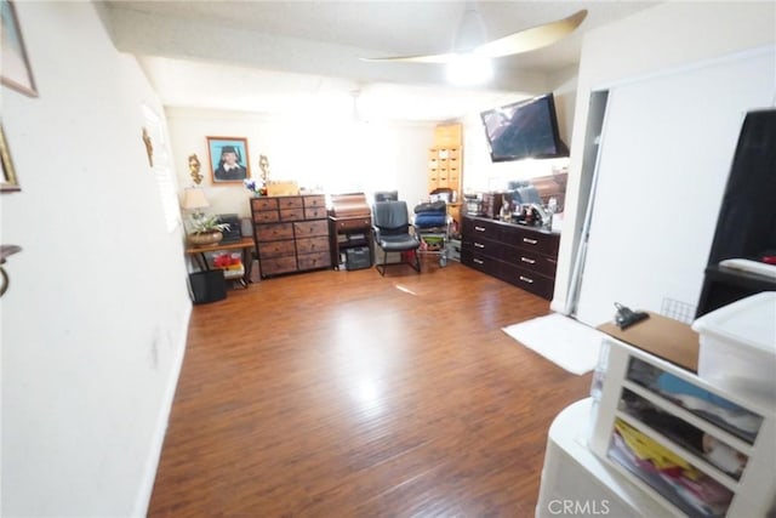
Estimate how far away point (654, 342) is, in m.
0.983
